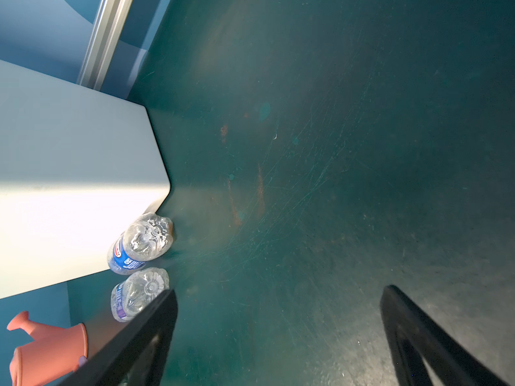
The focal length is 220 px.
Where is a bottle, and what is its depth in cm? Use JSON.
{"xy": [147, 239], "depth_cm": 30.4}
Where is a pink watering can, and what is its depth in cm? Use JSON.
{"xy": [48, 358], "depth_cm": 51.3}
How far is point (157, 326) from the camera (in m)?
0.083
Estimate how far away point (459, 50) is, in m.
0.147
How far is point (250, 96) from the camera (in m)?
0.263
